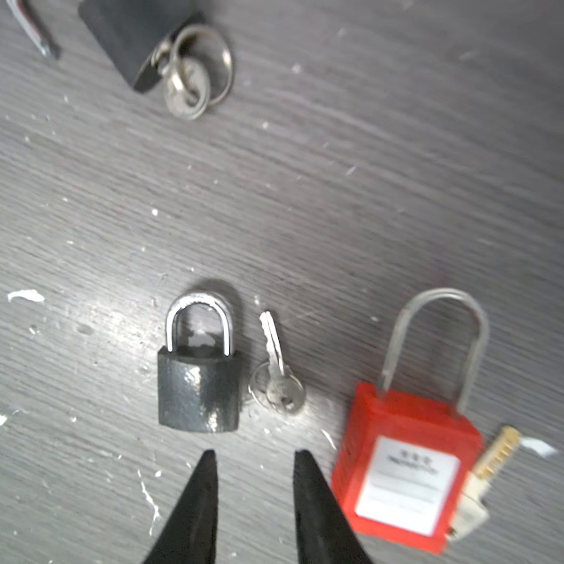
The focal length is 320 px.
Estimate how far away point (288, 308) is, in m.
0.122
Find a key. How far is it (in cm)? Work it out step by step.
Position in the image: (471, 515)
Opposite edges: (459, 539), (508, 426)
Size in the image = √((508 − 459)² + (539 − 426)²) = 123 px
Real size ≈ 5.1 cm
Depth = focal length × real size ÷ size in the image = 320 × 5.1 ÷ 123 = 13.3 cm
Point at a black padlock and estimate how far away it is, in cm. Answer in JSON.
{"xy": [129, 26], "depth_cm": 9.9}
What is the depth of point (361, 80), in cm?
10.6
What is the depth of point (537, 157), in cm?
10.5
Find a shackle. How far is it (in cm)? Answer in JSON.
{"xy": [434, 294], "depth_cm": 10.4}
